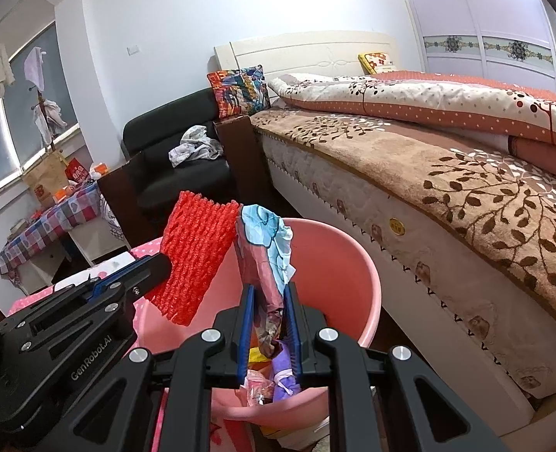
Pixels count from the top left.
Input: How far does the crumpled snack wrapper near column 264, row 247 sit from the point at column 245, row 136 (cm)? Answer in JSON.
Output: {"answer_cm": 113.4}
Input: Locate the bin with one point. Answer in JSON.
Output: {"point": [333, 262]}
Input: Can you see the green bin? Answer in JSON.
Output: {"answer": false}
